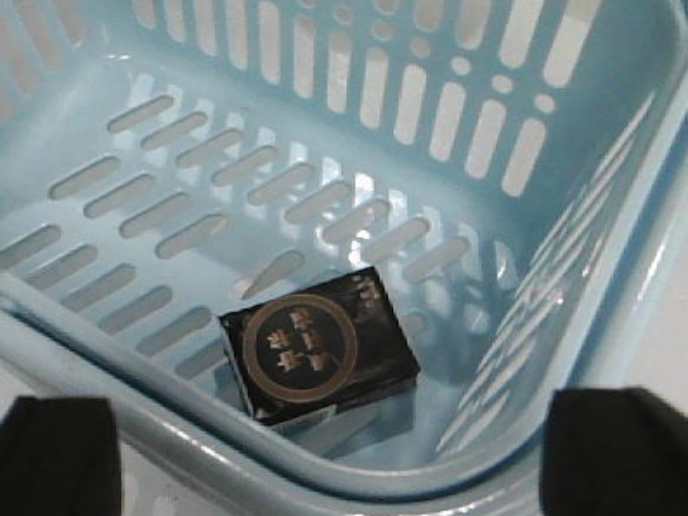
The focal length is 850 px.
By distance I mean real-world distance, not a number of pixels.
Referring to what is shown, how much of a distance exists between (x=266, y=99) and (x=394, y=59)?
0.095 meters

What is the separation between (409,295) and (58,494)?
0.321 metres

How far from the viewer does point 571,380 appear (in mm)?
199

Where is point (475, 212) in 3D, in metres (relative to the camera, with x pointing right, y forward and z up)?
(0.065, 0.422, 0.023)

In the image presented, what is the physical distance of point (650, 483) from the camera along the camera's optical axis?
0.092 meters

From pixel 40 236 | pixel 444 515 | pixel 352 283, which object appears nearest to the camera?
pixel 444 515

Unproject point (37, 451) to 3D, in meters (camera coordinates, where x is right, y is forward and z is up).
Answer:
(-0.034, 0.096, -0.022)

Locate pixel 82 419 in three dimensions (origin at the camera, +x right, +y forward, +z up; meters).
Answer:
(-0.031, 0.102, -0.019)

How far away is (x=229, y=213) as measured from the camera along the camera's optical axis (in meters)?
0.423

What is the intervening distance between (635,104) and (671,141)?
0.227ft

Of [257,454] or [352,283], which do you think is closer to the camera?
[257,454]

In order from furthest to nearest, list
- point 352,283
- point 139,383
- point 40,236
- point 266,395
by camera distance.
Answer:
point 40,236 → point 352,283 → point 266,395 → point 139,383

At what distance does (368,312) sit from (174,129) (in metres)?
0.155

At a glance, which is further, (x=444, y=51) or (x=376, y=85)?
(x=376, y=85)

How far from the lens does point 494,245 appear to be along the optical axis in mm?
418

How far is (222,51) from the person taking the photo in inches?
17.05

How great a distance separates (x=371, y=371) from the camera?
35.8 cm

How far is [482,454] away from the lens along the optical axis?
0.617ft

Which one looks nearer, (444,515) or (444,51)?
(444,515)

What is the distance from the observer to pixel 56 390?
8.02 inches

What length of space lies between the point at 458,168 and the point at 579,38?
10.8 centimetres

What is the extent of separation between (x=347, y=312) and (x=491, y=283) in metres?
0.080

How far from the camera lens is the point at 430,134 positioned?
0.402 metres
